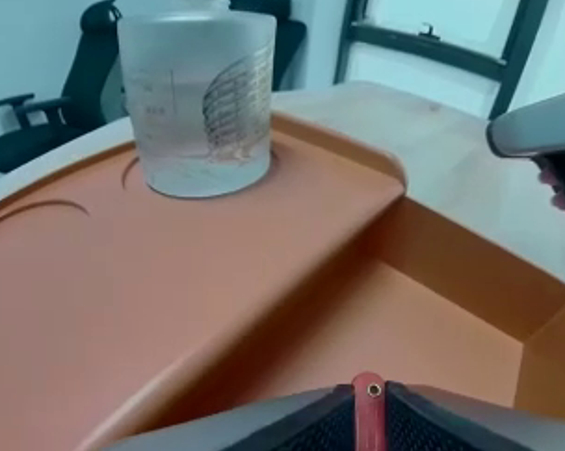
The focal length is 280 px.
The spot at pixel <201, 268> vs the spot at pixel <394, 134>: is the first one farther from the camera? No
Give me the range from the camera to the orange box located at <112, 331>. Tell me briefly. It may not be in the frame, in which case answer 'none'. It's 7.9 cm away.
For this image, determine the depth of the spot at pixel <476, 245>. Tell me briefly. Looks like 12.6 cm.
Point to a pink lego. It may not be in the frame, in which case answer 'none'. none
